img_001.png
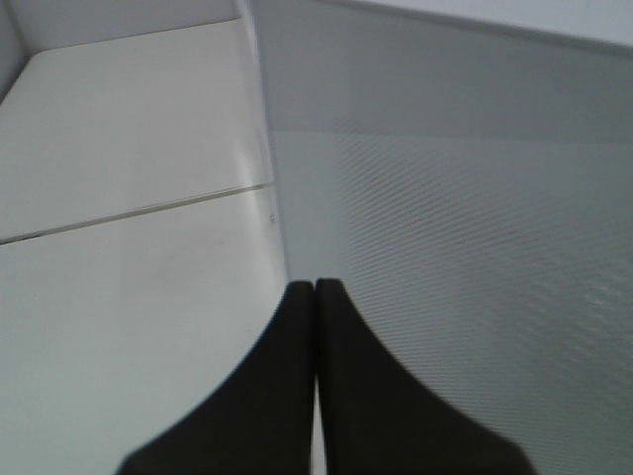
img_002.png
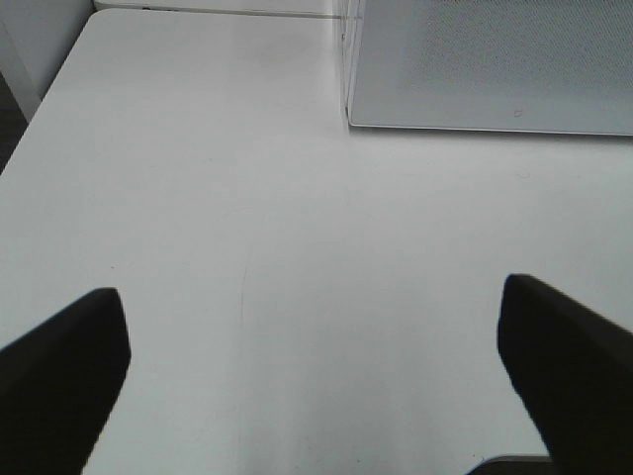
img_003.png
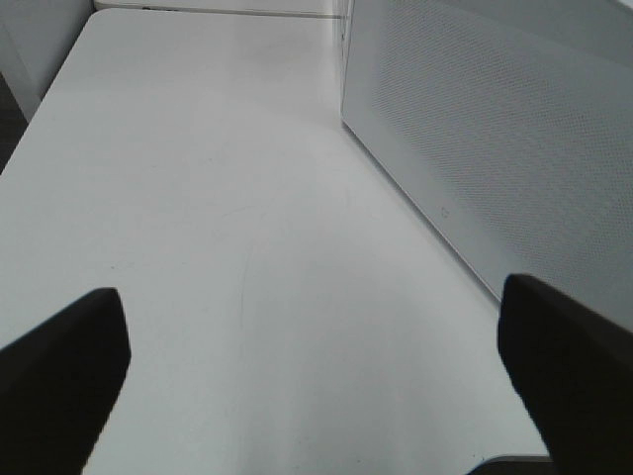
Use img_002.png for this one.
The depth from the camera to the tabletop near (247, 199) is 0.48m.
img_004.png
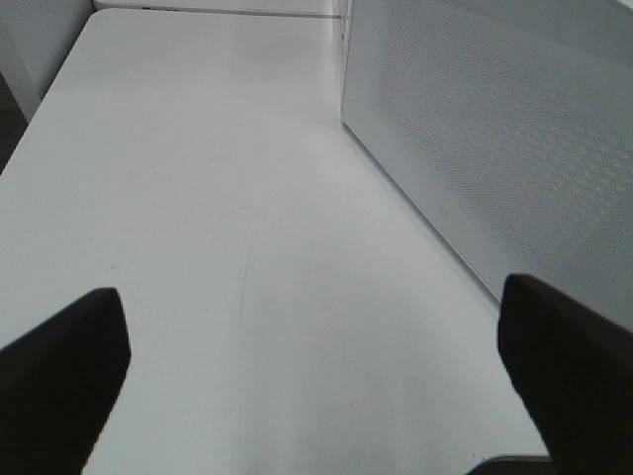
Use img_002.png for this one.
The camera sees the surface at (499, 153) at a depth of 0.53m.
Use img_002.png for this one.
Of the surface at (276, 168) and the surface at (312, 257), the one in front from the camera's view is the surface at (312, 257).
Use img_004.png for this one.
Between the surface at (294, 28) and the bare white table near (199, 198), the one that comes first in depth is the bare white table near (199, 198).
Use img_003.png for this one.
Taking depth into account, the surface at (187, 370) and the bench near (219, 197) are 0.17m apart.
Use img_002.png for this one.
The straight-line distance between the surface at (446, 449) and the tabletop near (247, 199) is 0.27m.
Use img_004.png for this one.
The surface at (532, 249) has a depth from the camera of 0.35m.
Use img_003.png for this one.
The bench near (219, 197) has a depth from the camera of 0.48m.
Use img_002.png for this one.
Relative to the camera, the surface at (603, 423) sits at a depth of 0.09m.
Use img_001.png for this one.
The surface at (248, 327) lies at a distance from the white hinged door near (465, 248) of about 0.25m.
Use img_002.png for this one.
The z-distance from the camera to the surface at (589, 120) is 0.52m.
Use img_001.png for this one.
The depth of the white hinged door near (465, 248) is 0.18m.
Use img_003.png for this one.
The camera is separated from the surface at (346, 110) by 0.53m.
